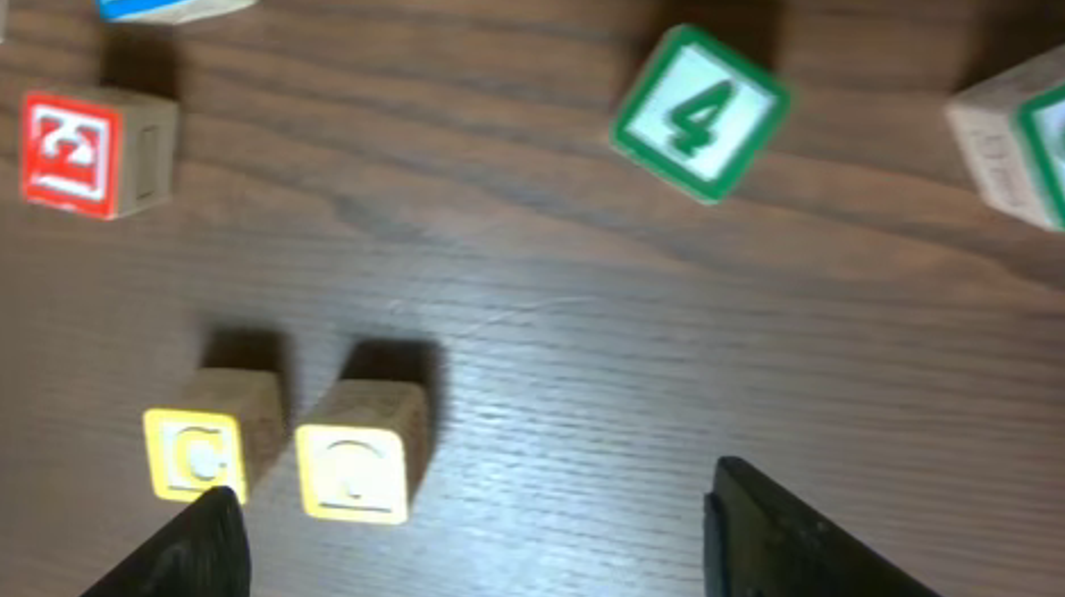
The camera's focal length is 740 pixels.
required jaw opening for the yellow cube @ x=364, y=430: 4 cm.
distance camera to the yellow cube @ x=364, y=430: 20 cm.
